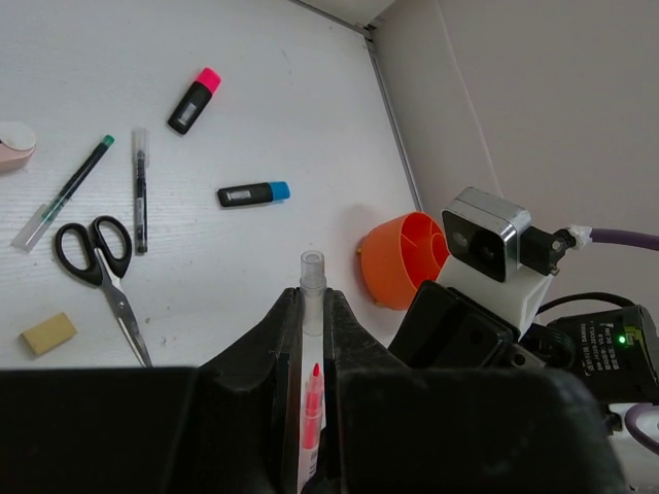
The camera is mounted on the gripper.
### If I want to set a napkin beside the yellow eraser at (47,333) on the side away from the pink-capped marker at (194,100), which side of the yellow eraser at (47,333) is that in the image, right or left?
left

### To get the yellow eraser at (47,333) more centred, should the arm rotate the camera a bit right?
no

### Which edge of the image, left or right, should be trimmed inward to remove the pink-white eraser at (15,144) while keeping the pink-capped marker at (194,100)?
left

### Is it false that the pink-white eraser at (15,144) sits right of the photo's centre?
yes

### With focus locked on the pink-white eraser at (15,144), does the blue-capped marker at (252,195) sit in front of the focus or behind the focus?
behind the focus

